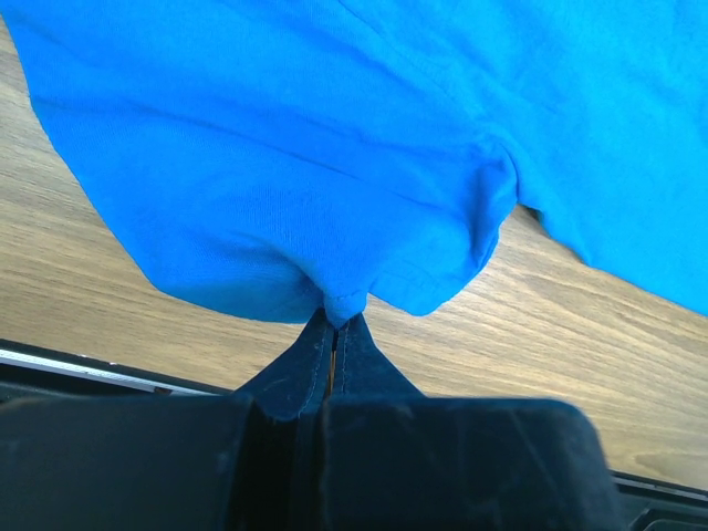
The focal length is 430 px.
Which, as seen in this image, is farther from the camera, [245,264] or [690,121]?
[690,121]

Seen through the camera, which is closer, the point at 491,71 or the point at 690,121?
the point at 491,71

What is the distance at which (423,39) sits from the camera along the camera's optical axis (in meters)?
0.157

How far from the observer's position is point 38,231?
160 mm

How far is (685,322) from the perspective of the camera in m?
0.265

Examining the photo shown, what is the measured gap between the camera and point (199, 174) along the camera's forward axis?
150mm

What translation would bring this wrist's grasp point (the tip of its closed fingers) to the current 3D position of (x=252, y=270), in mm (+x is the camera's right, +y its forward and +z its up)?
(-33, 12, 17)

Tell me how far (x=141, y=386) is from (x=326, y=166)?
5.33 inches

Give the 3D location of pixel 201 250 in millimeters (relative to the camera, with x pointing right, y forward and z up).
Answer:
(-56, 157, 8)

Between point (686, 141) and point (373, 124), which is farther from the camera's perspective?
point (686, 141)

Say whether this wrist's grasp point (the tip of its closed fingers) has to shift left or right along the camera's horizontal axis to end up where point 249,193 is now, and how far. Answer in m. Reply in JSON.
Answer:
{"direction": "left", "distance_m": 0.033}

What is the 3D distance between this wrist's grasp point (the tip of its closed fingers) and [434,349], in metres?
0.095

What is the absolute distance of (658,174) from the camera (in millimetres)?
208

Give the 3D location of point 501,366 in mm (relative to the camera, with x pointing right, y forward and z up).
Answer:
(83, 246, -54)

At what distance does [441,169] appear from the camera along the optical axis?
176mm

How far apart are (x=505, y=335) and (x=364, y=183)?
4.88 inches

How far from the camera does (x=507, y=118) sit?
177 millimetres

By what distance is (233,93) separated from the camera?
147 mm

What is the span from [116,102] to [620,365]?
0.299 meters

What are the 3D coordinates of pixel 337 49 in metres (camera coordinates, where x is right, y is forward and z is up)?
(-0.007, 0.150, 0.077)

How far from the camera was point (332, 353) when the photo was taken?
0.338 ft

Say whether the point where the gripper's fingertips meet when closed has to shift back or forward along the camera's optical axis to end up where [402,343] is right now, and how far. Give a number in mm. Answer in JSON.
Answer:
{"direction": "forward", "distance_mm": 73}

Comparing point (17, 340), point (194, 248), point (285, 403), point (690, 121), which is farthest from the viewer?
point (690, 121)

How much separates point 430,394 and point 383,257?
0.355 ft

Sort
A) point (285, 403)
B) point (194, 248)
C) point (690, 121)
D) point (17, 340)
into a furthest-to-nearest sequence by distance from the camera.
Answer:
1. point (690, 121)
2. point (17, 340)
3. point (194, 248)
4. point (285, 403)

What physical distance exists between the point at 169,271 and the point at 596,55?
18.9 cm
